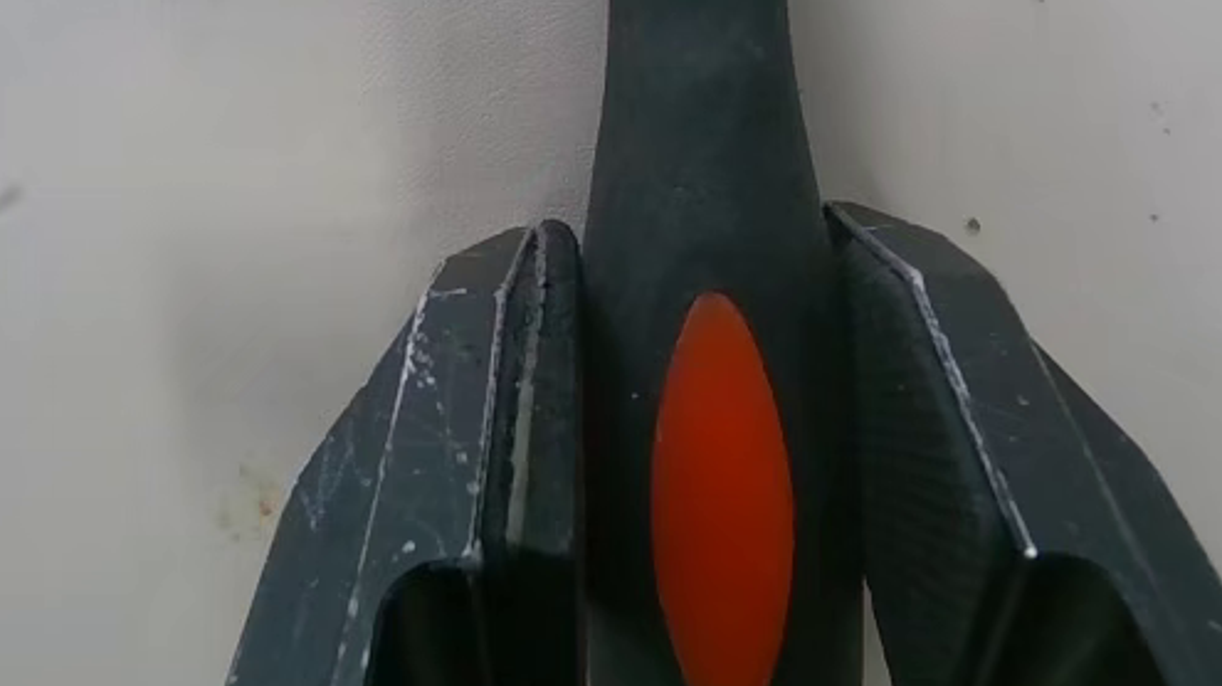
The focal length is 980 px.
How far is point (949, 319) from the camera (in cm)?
6.9
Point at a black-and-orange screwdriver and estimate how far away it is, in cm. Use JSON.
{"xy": [707, 351], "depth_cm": 7.7}
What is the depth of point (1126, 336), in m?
0.099
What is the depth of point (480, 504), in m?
0.059
